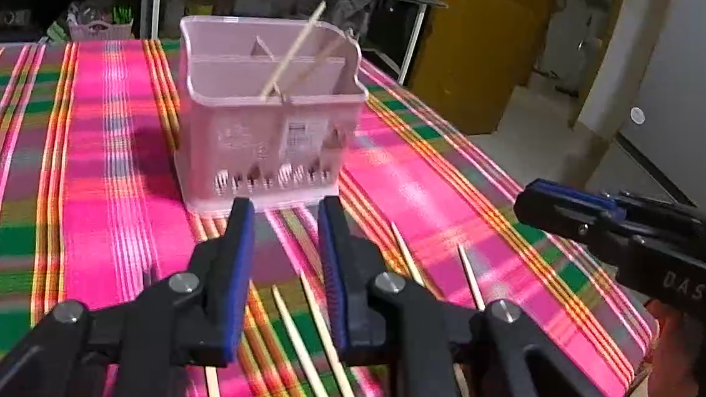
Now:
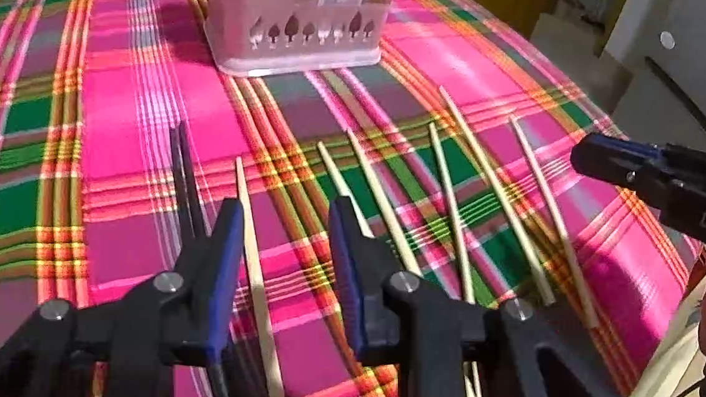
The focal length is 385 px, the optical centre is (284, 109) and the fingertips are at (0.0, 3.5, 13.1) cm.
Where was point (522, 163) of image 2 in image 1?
[465, 293]
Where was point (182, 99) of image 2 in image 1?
[154, 241]
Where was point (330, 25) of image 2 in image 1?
[290, 171]
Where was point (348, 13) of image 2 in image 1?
[307, 160]
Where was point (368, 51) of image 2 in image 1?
[326, 188]
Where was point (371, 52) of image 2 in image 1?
[330, 189]
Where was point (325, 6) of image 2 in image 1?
[285, 155]
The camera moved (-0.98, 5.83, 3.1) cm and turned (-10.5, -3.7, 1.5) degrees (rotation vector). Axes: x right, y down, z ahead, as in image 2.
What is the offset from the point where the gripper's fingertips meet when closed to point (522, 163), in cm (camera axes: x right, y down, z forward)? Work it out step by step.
In image 1: (465, 293)
Lens distortion: too large to triangulate
Estimated depth ≈ 25.5 cm
Right of the camera ≈ 18.5 cm
Down from the camera ≈ 4.2 cm
From the fingertips = (right, down, depth) - fingertips = (18.5, 4.2, 25.5) - (0.0, 3.5, 13.1) = (18.5, 0.7, 12.4) cm
Between the fingers? no
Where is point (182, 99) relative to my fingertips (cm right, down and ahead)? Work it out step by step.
In image 1: (154, 241)
Lens distortion: too large to triangulate
Estimated depth ≈ 26.4 cm
Right of the camera = (x - centre x) · depth / focal length = (182 - 284) · 26.4 / 385 = -7.0 cm
Down from the camera = (y - centre y) · depth / focal length = (99 - 109) · 26.4 / 385 = -0.7 cm
From the fingertips = (right, down, depth) - fingertips = (-7.0, -0.7, 26.4) - (0.0, 3.5, 13.1) = (-7.0, -4.2, 13.3) cm
Between the fingers? no
